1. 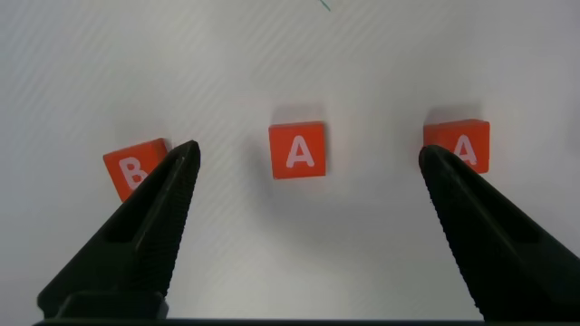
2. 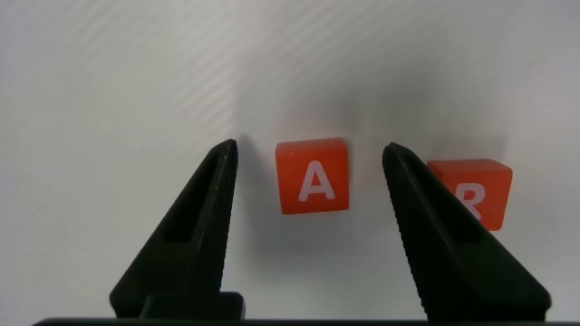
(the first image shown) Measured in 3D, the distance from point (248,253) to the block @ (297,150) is 7.9 cm.
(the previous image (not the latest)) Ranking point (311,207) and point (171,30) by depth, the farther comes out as point (311,207).
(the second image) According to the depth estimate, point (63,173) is 14.1 cm from the camera.
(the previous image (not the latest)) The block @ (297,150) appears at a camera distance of 16.0 cm.
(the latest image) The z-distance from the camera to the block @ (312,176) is 12.2 cm.
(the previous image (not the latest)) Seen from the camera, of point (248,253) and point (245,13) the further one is point (248,253).
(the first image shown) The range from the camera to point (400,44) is 16.0 cm.
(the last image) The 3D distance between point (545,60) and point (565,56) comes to 0.8 cm.
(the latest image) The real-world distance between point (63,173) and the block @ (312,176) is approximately 12.1 cm.
